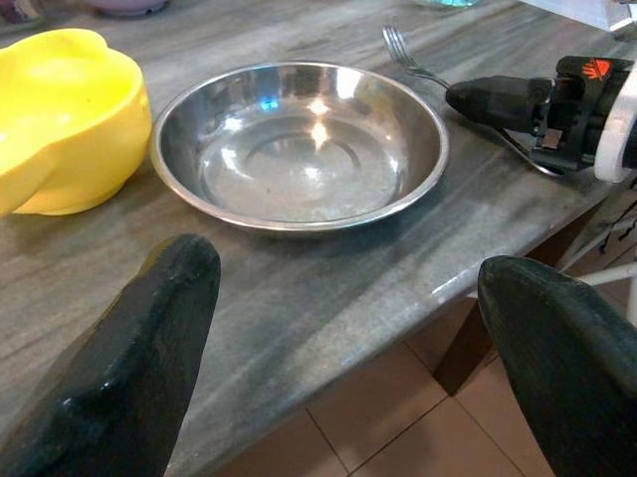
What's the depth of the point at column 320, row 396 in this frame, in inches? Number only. 6.6
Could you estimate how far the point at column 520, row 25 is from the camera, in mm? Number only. 428
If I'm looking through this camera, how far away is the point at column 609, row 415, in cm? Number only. 6.0
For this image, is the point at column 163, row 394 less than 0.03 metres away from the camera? no
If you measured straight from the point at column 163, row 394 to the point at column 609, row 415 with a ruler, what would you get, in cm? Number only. 7.0
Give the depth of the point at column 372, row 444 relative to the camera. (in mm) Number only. 815
